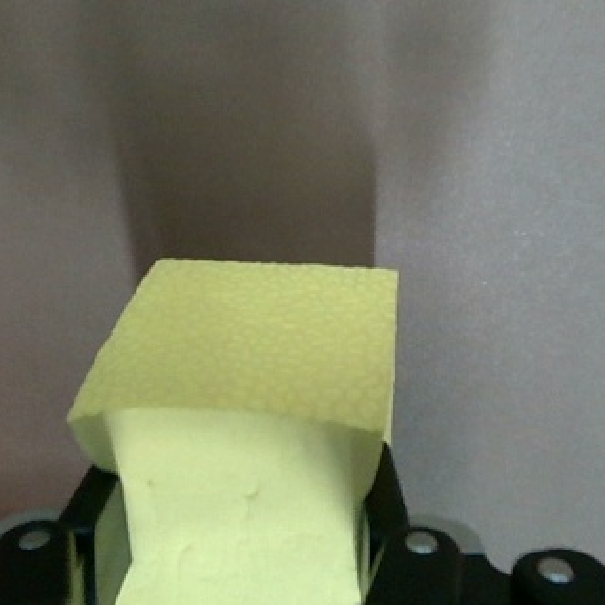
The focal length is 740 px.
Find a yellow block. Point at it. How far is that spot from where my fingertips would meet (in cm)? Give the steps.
Where the fingertips would meet: pixel (247, 503), depth ≈ 16.4 cm
Yellow block: pixel (235, 397), depth ≈ 13.1 cm
Ahead = object depth - fingertip depth = 13.1 - 16.4 = -3.3 cm
Right of the fingertips ≈ 0.0 cm
Down from the fingertips ≈ -3.1 cm
Distance = sqrt(ahead^2 + right^2 + down^2) = sqrt((-3.3)^2 + 0.0^2 + (-3.1)^2) = 4.5 cm
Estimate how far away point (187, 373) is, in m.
0.138
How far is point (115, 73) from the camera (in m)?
0.197
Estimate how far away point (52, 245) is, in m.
0.219
